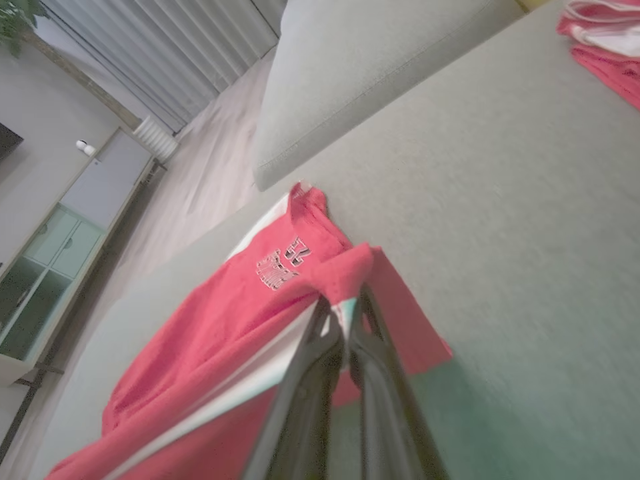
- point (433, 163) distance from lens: 270 millimetres
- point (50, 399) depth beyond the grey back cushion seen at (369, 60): 1060 millimetres
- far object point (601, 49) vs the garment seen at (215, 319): The garment seen at (215, 319)
